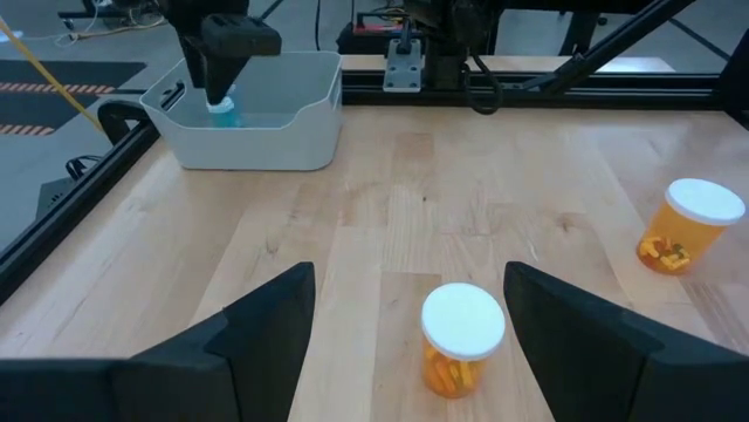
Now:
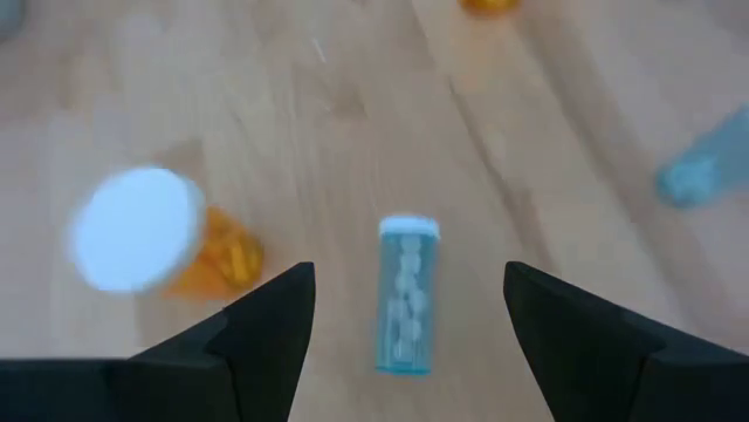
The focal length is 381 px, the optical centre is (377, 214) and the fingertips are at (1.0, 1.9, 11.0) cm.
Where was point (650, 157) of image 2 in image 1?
out of view
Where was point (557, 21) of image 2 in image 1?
[716, 289]
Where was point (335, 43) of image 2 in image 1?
[545, 251]
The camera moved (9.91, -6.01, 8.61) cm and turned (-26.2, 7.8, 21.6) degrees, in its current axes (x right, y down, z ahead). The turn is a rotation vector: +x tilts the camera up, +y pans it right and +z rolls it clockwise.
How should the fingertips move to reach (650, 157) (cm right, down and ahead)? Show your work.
Match in image 1: out of view, so can't triangulate
Estimated depth ≈ 17.6 cm
Right of the camera ≈ 12.8 cm
Down from the camera ≈ -2.7 cm
Offset = (right, down, depth) - fingertips = (12.8, -2.7, 17.6) - (1.0, 1.9, 11.0) = (11.8, -4.6, 6.6) cm
Between the fingers? no
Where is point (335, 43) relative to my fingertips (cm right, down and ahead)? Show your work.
Match in image 1: (545, 251)
Lens distortion: small
Without the rotation = (545, 251) rotated by (26.2, -7.8, -21.6) degrees = (468, 17)
Disparity in x = 468 - 335 = 133 px
Pixels from centre = 468 - 377 = 91 px
Depth = (focal length * move right - pixels from centre * move ahead) / disparity = (381 * 9.91 - 91 * 8.61) / 133 = (3775.71 - 783.51) / 133 = 2992.2 / 133 = 22.5 cm
Right of the camera = (x - centre x) * depth / focal length = (335 - 377) * 22.5 / 381 = -2.5 cm
Down from the camera = (y - centre y) * depth / focal length = (43 - 214) * 22.5 / 381 = -10.1 cm
Offset = (right, down, depth) - fingertips = (-2.5, -10.1, 22.5) - (1.0, 1.9, 11.0) = (-3.5, -12.0, 11.5) cm
Between the fingers? no
